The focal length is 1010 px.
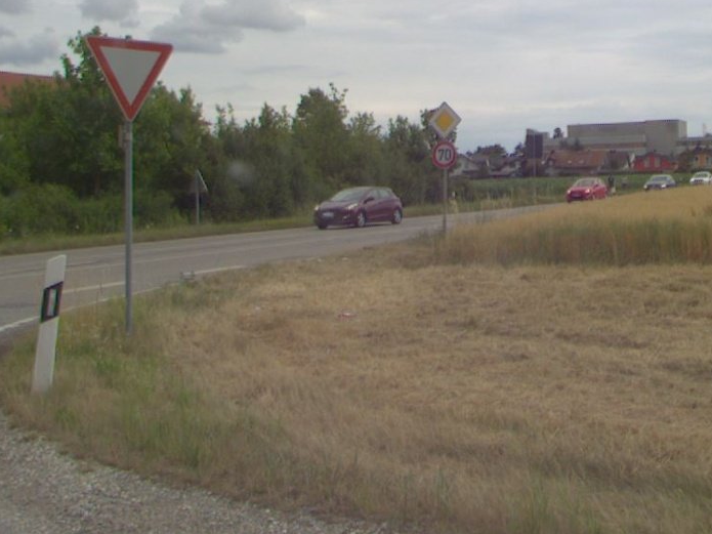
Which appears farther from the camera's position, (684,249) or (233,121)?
(233,121)

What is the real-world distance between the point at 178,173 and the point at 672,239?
107 ft

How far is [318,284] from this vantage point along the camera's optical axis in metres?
14.8

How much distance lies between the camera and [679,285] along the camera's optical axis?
13.4 metres

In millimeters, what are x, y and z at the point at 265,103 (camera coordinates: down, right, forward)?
(-8776, -4865, 56303)

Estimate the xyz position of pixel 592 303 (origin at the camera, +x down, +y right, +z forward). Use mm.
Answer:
(423, 2854, 11892)

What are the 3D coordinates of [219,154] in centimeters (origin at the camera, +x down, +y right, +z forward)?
(-515, -628, 4810)

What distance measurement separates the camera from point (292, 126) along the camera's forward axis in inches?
2547

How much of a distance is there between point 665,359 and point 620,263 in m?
8.03

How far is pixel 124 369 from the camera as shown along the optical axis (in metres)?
8.21

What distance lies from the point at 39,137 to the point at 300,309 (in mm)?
34349

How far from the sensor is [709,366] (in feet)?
26.6

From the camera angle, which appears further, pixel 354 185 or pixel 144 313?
pixel 354 185

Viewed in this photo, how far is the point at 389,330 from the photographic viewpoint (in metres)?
10.5

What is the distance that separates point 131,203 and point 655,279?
32113mm

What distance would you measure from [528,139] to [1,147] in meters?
35.6

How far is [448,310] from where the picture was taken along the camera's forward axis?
11528mm

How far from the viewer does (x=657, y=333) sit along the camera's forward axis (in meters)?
9.82

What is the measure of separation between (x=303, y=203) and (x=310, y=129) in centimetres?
667

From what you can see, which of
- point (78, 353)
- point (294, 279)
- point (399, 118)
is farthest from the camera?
point (399, 118)

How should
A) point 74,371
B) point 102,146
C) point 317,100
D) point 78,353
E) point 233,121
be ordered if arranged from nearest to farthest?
point 74,371, point 78,353, point 102,146, point 233,121, point 317,100

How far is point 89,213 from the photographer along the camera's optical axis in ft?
134

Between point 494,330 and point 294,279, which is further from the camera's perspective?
point 294,279
